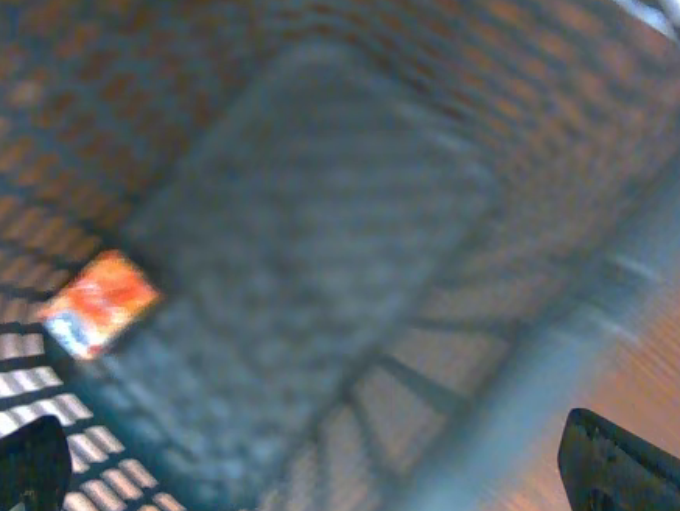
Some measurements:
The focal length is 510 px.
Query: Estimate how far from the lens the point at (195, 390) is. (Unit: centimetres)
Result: 39.0 cm
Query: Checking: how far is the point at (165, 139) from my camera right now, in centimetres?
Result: 38.2 cm
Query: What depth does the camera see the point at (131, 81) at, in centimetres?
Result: 31.9 cm
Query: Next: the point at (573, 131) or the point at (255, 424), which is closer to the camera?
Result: the point at (573, 131)
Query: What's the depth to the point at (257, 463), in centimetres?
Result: 38.0 cm
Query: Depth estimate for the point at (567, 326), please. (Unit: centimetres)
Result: 16.1 cm
